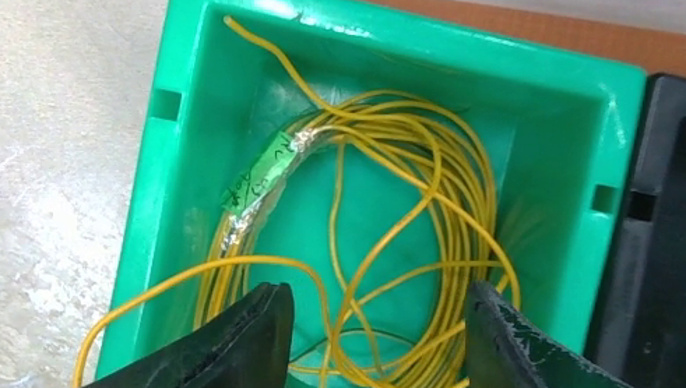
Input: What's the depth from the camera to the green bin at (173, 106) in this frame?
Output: around 14.8 cm
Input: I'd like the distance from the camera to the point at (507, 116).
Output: around 21.0 cm
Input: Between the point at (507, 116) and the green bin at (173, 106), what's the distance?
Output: around 11.7 cm
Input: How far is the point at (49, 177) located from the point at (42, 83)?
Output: around 3.4 cm
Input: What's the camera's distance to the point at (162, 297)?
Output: around 16.0 cm
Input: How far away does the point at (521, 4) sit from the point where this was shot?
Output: around 22.3 cm
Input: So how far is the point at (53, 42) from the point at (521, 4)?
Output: around 17.1 cm
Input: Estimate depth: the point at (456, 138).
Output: around 21.3 cm
